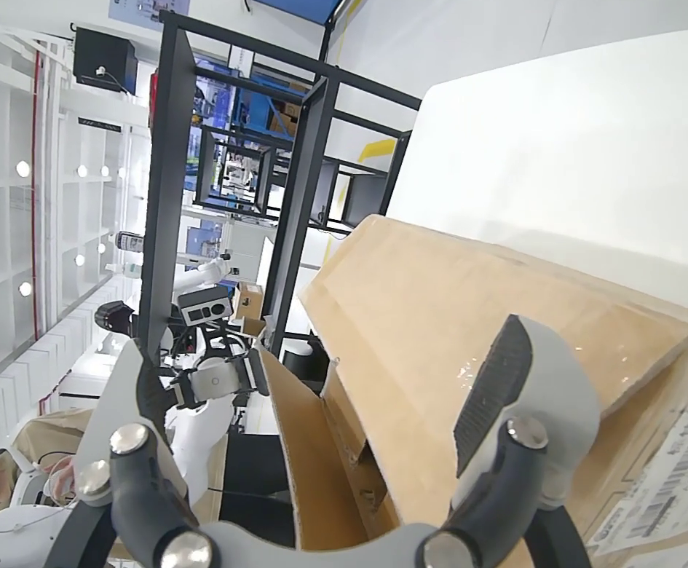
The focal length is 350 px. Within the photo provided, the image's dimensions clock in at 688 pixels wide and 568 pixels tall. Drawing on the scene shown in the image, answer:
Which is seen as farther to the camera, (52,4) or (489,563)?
(52,4)

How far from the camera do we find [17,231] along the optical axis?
4369 mm

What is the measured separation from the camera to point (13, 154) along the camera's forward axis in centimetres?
411.3

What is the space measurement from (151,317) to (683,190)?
925mm

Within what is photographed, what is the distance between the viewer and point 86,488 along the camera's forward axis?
7.1cm

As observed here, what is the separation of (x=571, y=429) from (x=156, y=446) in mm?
91

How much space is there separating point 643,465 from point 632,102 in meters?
0.312

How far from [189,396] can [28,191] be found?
584.8 centimetres

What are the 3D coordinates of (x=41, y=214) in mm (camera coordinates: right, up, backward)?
(-3978, 923, -4457)

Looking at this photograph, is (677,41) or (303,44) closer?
(677,41)

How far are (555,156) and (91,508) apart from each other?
0.442 meters

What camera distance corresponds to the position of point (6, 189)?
4.063 metres

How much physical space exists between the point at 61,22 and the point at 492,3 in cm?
317.5

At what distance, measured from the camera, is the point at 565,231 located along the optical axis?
1.112 feet

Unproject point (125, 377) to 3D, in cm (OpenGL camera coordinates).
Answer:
(-6.0, -2.5, -9.4)

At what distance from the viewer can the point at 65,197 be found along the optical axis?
4.850 metres

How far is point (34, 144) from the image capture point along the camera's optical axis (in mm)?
4343

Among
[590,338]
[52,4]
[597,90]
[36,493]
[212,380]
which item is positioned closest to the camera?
[590,338]

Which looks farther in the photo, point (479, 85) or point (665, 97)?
point (479, 85)

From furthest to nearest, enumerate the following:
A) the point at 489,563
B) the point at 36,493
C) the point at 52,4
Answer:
the point at 52,4, the point at 36,493, the point at 489,563

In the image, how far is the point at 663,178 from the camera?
0.854 feet

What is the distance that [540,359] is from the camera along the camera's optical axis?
0.083m

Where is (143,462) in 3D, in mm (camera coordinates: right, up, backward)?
(-42, -37, -72)
